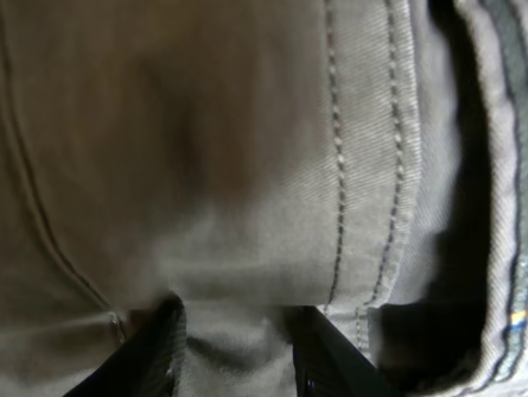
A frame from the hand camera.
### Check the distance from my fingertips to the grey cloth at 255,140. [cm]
4.7

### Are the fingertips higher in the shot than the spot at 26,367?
yes

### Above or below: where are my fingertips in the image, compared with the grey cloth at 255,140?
below

